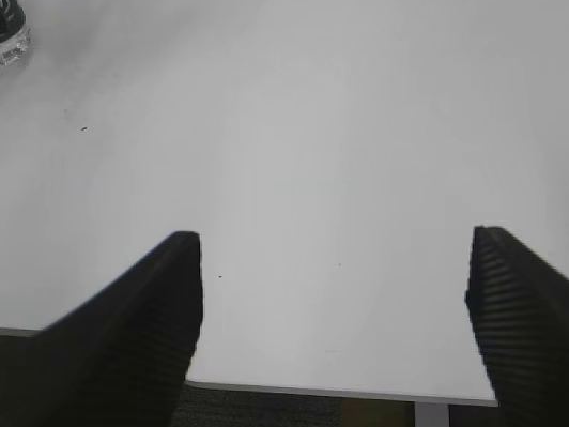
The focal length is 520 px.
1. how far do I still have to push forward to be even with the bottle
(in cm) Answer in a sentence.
The approach-axis offset between the TCP and the bottle is 30.6 cm.
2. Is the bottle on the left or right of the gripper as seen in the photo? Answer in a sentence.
Relative to my fingers, the bottle is on my left.
